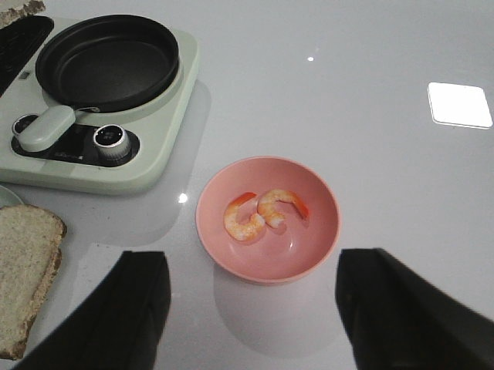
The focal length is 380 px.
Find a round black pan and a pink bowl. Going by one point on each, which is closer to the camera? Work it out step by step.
Round black pan: at (110, 63), depth ≈ 48.2 cm
Pink bowl: at (283, 253), depth ≈ 38.3 cm
Comparison: 38.3 < 48.2
Closer to the camera: pink bowl
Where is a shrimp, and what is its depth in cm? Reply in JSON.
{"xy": [242, 231], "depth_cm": 39.1}
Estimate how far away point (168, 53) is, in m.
0.479
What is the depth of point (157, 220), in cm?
41.8
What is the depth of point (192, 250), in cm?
39.7
